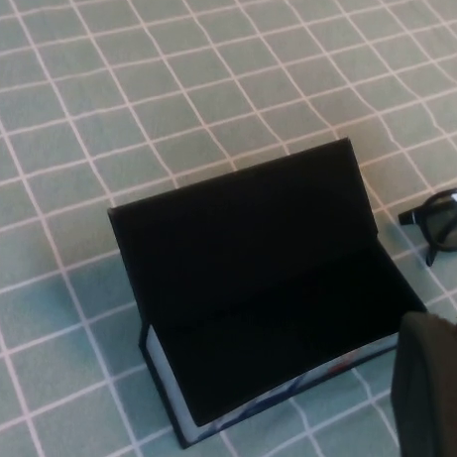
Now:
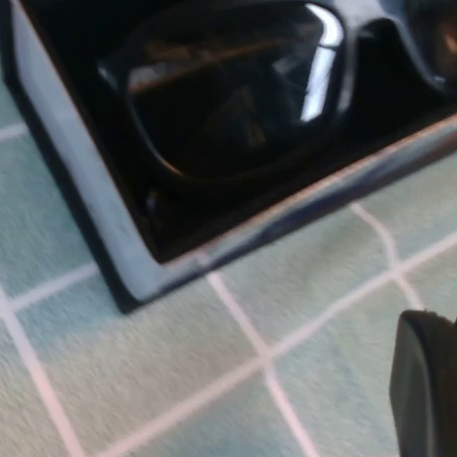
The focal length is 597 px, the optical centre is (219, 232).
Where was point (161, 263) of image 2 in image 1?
[198, 426]
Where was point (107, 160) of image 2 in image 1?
[179, 387]
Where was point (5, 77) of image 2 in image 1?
[139, 344]
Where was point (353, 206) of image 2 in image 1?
[290, 399]
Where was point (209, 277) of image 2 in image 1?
[220, 433]
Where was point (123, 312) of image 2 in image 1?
[183, 448]
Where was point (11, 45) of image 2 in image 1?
[143, 335]
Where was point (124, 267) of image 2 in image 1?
[184, 428]
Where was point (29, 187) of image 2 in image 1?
[146, 392]
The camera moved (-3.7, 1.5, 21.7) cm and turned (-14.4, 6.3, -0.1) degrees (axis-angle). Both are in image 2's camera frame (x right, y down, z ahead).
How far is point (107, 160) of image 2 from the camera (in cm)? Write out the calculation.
Match in image 1: (179, 387)
Lens distortion: small
With the camera's turn undone = (179, 387) rotated by (14.4, -6.3, 0.1) degrees = (114, 234)
Disparity in y = 234 - 160 = 74 px
Pixels from centre = 234 - 232 = 2 px
Depth = (focal length · move down - pixels from centre · move ahead) / disparity = (597 · 1.5 - 2 · 21.7) / 74 = (895.5 - 43.4) / 74 = 852.1 / 74 = 11.5 cm
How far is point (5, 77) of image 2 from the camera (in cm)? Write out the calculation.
Match in image 1: (139, 344)
Lens distortion: small
With the camera's turn undone = (139, 344) rotated by (14.4, -6.3, 0.1) degrees = (72, 193)
Disparity in y = 193 - 77 = 116 px
Pixels from centre = 193 - 232 = -39 px
Depth = (focal length · move down - pixels from centre · move ahead) / disparity = (597 · 1.5 - (-39) · 21.7) / 116 = (895.5 - (-846.3)) / 116 = 1741.8 / 116 = 15.0 cm
